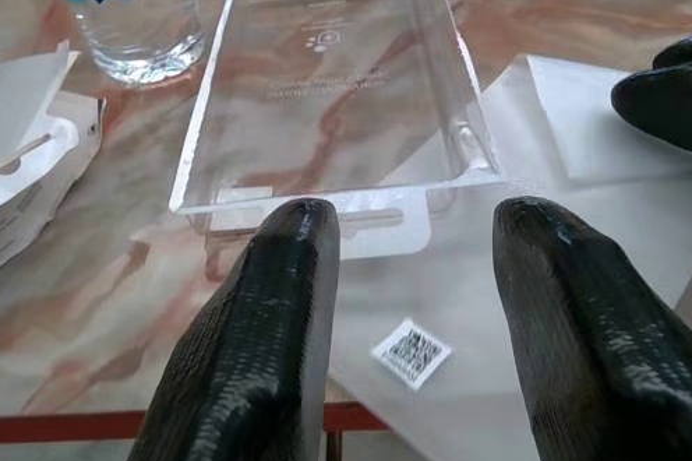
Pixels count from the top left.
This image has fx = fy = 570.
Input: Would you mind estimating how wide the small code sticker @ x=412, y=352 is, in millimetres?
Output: 15
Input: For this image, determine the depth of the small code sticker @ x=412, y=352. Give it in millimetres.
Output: 148
